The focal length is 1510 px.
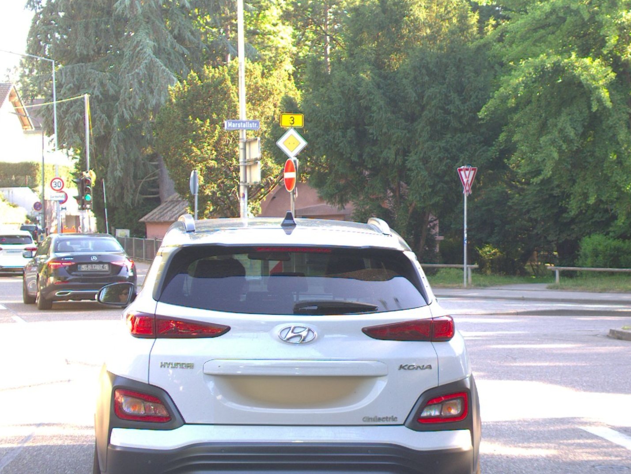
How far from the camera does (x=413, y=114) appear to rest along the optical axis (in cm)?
4102

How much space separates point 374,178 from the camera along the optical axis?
43964mm

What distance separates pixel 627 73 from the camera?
132 feet

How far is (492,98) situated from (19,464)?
31504 mm

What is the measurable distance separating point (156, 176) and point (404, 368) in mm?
64681

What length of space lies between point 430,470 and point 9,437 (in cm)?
525

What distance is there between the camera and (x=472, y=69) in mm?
40262

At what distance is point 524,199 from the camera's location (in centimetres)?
6311

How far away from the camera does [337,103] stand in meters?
42.2

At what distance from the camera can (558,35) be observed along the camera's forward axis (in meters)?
39.6

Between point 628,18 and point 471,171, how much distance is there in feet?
18.0

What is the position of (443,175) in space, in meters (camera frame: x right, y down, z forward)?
(3.46, -1.63, 40.70)

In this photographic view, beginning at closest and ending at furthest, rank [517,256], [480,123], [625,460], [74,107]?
[625,460] < [480,123] < [74,107] < [517,256]

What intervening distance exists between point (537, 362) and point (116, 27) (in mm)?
52540

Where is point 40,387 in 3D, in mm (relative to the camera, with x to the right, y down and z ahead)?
(-2580, 1399, 14262)

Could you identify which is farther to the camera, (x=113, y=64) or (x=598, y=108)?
(x=113, y=64)

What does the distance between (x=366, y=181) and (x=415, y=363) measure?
1485 inches

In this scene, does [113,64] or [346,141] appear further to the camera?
[113,64]

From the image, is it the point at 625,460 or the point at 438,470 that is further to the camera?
the point at 625,460

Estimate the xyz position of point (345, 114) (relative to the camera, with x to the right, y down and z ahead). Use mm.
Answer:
(830, -3333, 41444)

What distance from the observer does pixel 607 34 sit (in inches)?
1539

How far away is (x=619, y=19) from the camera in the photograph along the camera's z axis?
120 ft

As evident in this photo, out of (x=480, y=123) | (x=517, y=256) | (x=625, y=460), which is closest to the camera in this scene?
(x=625, y=460)
